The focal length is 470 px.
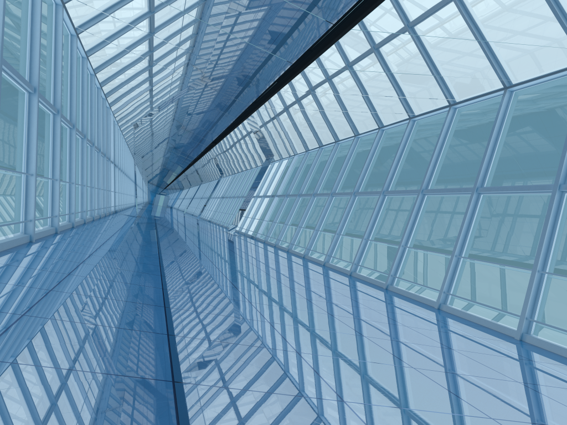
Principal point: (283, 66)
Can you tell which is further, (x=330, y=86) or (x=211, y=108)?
(x=211, y=108)

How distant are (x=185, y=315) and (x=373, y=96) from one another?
23.8 ft

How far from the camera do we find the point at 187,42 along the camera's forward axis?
30.3ft

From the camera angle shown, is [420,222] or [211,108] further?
[420,222]

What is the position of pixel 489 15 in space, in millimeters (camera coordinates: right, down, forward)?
(2609, -649, 5931)

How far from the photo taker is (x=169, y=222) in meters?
23.2

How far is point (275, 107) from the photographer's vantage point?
11806mm

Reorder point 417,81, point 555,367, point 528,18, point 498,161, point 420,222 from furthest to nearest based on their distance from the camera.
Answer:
point 498,161, point 420,222, point 417,81, point 528,18, point 555,367

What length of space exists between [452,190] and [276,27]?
564 centimetres

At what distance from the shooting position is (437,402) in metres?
3.07

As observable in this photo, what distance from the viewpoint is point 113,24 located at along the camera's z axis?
32.8 ft

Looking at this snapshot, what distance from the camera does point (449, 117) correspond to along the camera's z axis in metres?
11.8

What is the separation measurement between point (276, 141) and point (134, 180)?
27.6 feet

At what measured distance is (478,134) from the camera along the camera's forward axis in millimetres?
43466

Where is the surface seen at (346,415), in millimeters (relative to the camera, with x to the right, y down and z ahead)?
(345, 1902, 2554)

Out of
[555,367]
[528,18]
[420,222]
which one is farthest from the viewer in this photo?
[420,222]

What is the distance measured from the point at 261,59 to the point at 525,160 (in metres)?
43.8

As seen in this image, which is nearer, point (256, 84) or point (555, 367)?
point (555, 367)

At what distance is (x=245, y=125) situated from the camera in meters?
14.7

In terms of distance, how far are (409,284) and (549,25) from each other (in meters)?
32.8

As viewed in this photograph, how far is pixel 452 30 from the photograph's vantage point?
6468mm

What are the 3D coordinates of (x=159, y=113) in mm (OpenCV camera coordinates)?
(-4712, 1770, 17770)

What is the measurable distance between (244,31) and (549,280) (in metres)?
45.9
